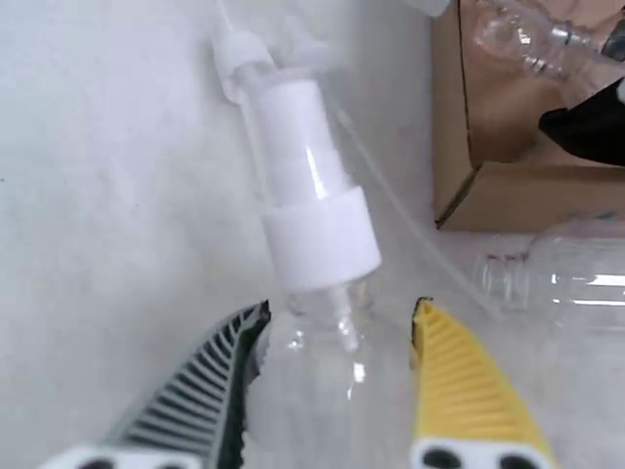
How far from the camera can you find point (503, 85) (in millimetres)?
189

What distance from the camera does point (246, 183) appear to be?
0.189 meters

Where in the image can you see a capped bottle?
[313, 392]

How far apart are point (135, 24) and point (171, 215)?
0.105 m

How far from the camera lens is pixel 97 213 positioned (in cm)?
18.9

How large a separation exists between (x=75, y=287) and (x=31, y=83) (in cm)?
10.7

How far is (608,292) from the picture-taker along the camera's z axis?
0.540 ft

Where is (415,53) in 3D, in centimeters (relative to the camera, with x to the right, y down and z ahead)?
(4.6, -8.4, 20.2)

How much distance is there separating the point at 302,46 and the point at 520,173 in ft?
0.402

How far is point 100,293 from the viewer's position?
17.9 centimetres

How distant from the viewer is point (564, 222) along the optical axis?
0.531 ft

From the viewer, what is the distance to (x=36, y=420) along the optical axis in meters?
0.165

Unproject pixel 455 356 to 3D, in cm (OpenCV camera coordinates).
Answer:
(3.4, 2.9, 10.5)

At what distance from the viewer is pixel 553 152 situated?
177 mm

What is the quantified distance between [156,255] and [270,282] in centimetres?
4.9
